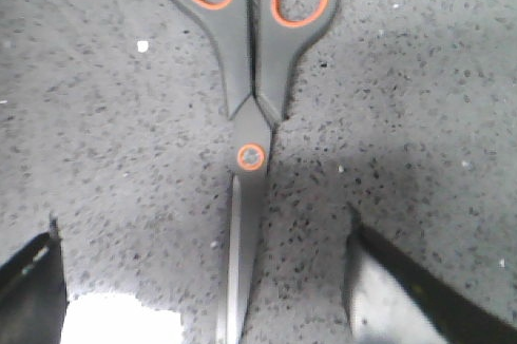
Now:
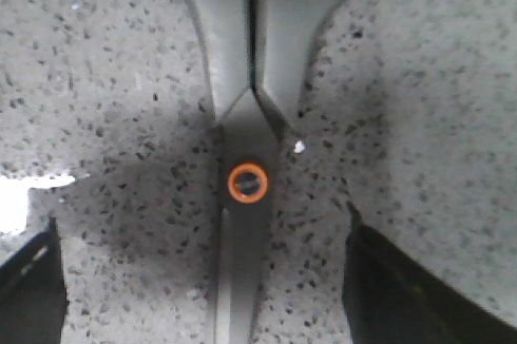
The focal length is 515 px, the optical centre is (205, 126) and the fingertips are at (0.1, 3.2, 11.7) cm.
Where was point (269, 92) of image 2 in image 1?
[264, 97]
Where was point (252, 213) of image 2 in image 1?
[254, 180]
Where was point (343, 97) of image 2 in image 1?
[315, 106]
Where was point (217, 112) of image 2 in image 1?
[230, 110]
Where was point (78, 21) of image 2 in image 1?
[143, 58]
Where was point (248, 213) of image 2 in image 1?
[251, 180]
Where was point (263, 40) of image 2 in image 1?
[259, 66]
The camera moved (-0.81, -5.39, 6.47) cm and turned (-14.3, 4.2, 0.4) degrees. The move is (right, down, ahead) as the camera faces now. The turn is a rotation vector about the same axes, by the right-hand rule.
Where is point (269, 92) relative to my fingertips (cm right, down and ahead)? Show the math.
Same point in image 1: (264, 97)
Lens distortion: small
Without the rotation = (264, 97) rotated by (14.3, -4.2, -0.4) degrees = (227, -36)
Disparity in y = -36 - 92 = -128 px
Pixels from centre = -36 - 126 = -162 px
Depth = (focal length * move down - pixels from centre * move ahead) / disparity = (515 * (-5.39) - (-162) * 6.47) / (-128) = (-2775.85 - (-1048.14)) / (-128) = -1727.71 / (-128) = 13.5 cm
Right of the camera = (x - centre x) * depth / focal length = (269 - 205) * 13.5 / 515 = 1.7 cm
Down from the camera = (y - centre y) * depth / focal length = (92 - 126) * 13.5 / 515 = -0.9 cm
From the fingertips = (right, down, depth) - fingertips = (1.7, -0.9, 13.5) - (0.1, 3.2, 11.7) = (1.6, -4.1, 1.8) cm
If I closed now, would that point be between the fingertips? no
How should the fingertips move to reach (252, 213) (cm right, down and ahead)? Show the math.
Same point in image 1: (254, 180)
Lens distortion: small
Without the rotation = (254, 180) rotated by (14.3, -4.2, -0.4) degrees = (216, 51)
Disparity in y = 51 - 213 = -162 px
Pixels from centre = 51 - 126 = -75 px
Depth = (focal length * move down - pixels from centre * move ahead) / disparity = (515 * (-5.39) - (-75) * 6.47) / (-162) = (-2775.85 - (-485.25)) / (-162) = -2290.6 / (-162) = 14.1 cm
Right of the camera = (x - centre x) * depth / focal length = (252 - 205) * 14.1 / 515 = 1.3 cm
Down from the camera = (y - centre y) * depth / focal length = (213 - 126) * 14.1 / 515 = 2.4 cm
From the fingertips = (right, down, depth) - fingertips = (1.3, 2.4, 14.1) - (0.1, 3.2, 11.7) = (1.2, -0.8, 2.4) cm
If I closed now, would that point be between the fingertips? no
